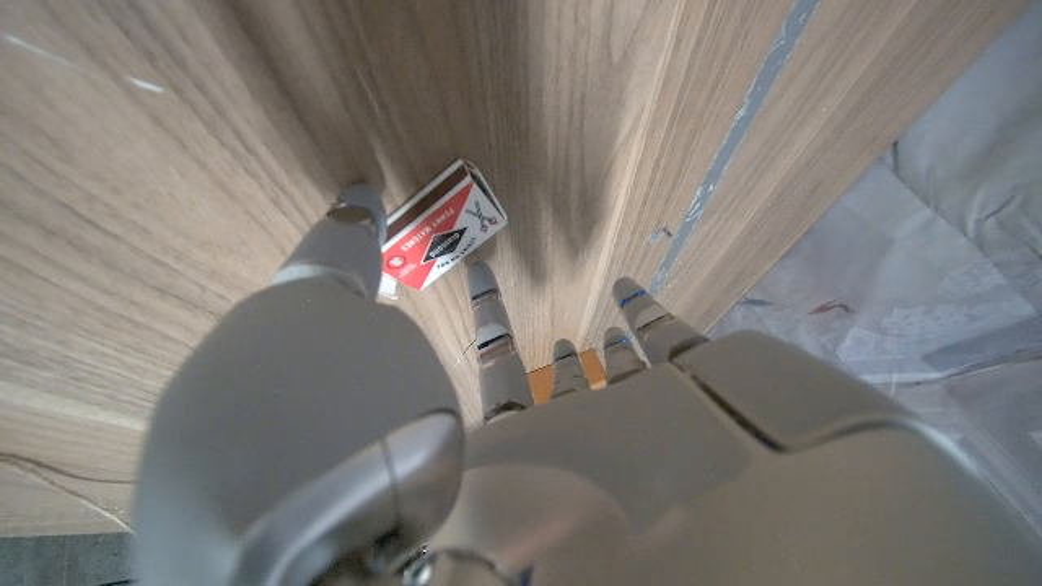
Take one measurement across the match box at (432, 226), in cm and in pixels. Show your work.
True size ≈ 3.5 cm
Opposite edges: (410, 198), (459, 260)
Size in the image = √((459 - 410)² + (260 - 198)²) = 79 px
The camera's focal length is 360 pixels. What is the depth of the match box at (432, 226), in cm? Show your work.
Distance = focal length · true size / size in the image = 360 · 3.5 / 79 = 15.9 cm
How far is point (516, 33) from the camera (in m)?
0.116
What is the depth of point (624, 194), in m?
0.213
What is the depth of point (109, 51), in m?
0.080
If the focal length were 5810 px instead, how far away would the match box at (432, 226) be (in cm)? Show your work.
Distance = focal length · true size / size in the image = 5810 · 3.5 / 79 = 257.4 cm
